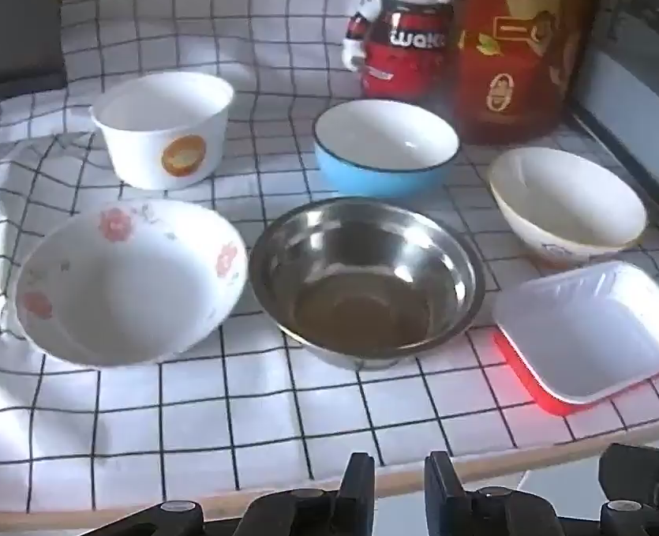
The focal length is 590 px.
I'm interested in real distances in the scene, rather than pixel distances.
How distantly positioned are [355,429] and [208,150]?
0.32 m

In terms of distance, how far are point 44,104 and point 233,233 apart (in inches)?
14.74

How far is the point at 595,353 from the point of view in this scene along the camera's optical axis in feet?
1.47

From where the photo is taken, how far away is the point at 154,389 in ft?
1.34

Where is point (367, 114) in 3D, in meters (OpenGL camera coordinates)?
(0.037, 0.159, -0.595)

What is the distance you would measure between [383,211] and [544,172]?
19.1 centimetres

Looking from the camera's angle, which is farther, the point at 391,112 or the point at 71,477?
the point at 391,112

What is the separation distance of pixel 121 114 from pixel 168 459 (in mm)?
388

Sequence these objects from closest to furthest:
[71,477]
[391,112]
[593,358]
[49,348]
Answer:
[71,477] < [49,348] < [593,358] < [391,112]

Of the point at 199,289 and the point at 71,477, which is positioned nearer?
the point at 71,477

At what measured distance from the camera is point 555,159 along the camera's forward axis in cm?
55.9

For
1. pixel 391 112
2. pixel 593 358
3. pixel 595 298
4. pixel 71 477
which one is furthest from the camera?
pixel 391 112

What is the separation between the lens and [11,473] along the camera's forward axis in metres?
0.35

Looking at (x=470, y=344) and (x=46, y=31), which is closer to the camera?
(x=470, y=344)

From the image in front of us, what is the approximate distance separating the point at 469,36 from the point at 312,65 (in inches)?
8.21

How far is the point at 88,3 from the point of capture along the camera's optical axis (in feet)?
2.06

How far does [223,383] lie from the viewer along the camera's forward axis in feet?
1.36

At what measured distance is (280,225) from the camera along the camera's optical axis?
46.3 cm

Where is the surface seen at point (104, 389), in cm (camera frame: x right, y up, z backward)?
(-16.8, -8.6, -40.5)

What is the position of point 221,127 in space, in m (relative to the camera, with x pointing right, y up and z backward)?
(-0.109, 0.140, -0.567)

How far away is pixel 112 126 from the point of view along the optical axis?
57.1cm

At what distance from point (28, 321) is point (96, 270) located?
91mm

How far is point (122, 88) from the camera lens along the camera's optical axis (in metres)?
0.60
